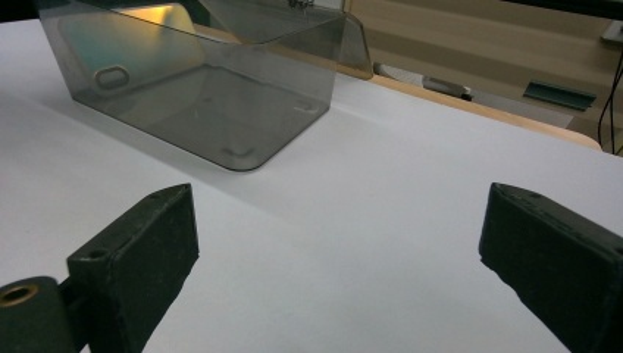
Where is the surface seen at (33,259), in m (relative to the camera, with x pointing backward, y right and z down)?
(-0.172, -0.151, 0.045)

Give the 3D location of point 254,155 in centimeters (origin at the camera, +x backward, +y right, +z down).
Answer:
(-24.7, -4.3, -1.6)

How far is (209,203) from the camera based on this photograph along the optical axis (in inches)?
8.70

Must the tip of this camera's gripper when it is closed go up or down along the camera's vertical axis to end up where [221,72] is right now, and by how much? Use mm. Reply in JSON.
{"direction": "up", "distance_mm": 72}

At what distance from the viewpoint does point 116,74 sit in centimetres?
25.3

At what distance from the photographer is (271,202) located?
228mm

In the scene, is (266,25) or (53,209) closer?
(53,209)

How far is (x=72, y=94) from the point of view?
305 mm

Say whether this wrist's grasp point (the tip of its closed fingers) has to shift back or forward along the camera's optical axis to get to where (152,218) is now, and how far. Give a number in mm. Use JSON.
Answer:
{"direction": "back", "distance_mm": 40}

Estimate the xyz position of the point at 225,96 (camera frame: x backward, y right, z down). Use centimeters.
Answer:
(-21.1, -5.7, -5.3)

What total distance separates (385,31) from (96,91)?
1.305 m

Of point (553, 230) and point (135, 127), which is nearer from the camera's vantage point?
point (553, 230)

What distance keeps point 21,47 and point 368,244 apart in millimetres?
491

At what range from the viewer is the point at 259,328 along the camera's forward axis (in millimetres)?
156

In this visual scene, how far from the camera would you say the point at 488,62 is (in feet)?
4.029

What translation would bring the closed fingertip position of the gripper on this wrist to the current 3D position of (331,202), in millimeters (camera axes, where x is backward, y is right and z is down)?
(-123, 6, 13)

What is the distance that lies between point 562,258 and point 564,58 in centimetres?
138.8

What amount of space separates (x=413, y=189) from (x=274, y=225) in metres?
0.119

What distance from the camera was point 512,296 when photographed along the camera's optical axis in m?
0.187

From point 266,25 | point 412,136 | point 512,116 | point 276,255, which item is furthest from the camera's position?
point 512,116

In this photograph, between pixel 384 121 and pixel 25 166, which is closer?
pixel 25 166

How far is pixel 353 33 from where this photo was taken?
34.5 cm

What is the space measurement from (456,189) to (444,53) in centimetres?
122.0

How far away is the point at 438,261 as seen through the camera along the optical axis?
0.202 metres

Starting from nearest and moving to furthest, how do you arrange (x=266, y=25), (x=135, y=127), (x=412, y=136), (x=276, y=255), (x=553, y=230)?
(x=553, y=230)
(x=276, y=255)
(x=135, y=127)
(x=412, y=136)
(x=266, y=25)

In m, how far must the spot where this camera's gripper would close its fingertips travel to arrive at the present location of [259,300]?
0.089

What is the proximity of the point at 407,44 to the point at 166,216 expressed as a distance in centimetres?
145.6
